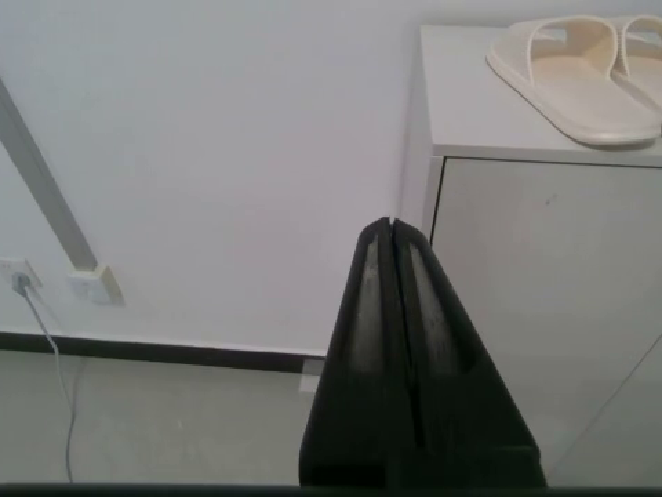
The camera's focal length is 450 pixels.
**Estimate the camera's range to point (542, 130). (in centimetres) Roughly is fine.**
26

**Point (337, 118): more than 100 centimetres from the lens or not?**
nope

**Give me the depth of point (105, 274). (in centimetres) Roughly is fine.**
74

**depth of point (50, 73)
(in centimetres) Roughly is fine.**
52

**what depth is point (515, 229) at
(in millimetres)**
289

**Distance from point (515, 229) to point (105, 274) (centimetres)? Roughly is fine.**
66

